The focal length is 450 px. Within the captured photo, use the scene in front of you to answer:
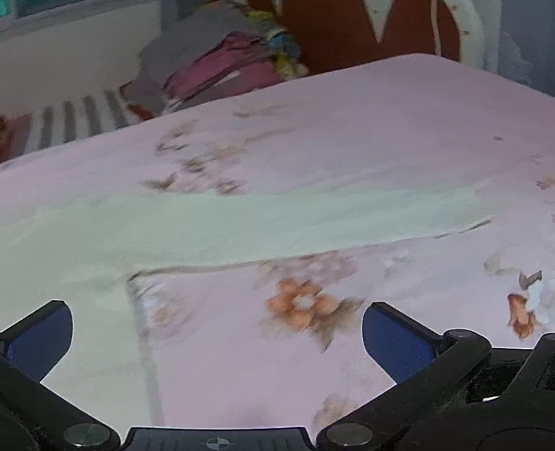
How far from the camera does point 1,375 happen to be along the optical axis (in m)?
0.067

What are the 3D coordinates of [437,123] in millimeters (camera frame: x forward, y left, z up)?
(607, -236, 144)

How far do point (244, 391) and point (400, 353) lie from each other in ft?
0.677

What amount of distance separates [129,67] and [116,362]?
1.873m

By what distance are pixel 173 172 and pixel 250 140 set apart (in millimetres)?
123

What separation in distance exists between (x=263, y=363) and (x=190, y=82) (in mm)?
1295

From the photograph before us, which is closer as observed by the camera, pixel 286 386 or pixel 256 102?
pixel 286 386

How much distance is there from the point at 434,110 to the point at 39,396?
2.209 ft

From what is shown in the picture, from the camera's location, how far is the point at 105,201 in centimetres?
51.4

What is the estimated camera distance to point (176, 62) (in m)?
1.509

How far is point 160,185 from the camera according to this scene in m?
0.536

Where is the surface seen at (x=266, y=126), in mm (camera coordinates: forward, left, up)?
(655, 15, 148)

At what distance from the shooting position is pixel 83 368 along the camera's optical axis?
1.015 feet

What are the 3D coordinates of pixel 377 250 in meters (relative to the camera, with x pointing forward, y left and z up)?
(0.404, -0.093, -0.024)

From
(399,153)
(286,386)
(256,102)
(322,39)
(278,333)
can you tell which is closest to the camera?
(286,386)

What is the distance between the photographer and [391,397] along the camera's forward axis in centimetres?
7.1

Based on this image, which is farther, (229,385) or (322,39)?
(322,39)

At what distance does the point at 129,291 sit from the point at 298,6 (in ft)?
4.807

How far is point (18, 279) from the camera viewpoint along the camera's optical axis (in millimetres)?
396

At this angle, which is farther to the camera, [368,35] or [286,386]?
[368,35]

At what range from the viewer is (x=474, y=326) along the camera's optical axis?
0.318 metres

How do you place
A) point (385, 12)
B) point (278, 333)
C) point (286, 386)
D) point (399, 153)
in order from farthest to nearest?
1. point (385, 12)
2. point (399, 153)
3. point (278, 333)
4. point (286, 386)

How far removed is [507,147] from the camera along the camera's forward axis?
52.4 cm
